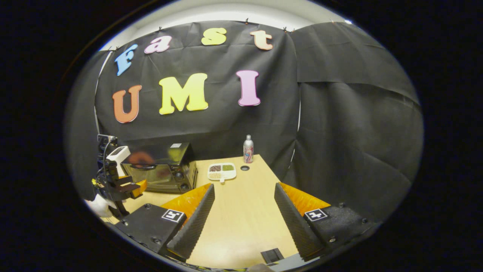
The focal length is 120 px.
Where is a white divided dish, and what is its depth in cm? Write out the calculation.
Location: (222, 175)
Edges: (207, 173), (236, 173)
Apparent span = 236 − 207 = 29 px
Actual span ≈ 15.7 cm
Depth = focal length × actual span ÷ apparent span = 120 × 15.7 ÷ 29 = 65.0 cm
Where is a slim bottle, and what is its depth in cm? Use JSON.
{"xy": [249, 142], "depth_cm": 68.0}
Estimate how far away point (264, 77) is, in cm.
73.4
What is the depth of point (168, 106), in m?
0.658
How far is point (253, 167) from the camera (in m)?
0.682
